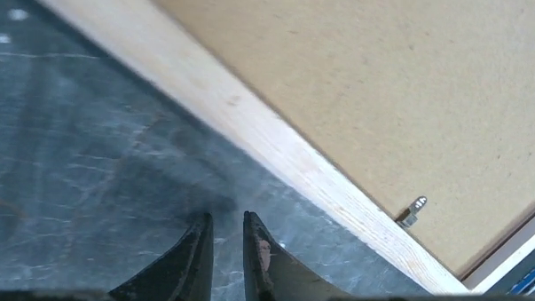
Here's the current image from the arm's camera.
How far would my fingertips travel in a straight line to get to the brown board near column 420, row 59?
roughly 3.6 in
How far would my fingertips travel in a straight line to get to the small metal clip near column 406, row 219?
roughly 3.6 in
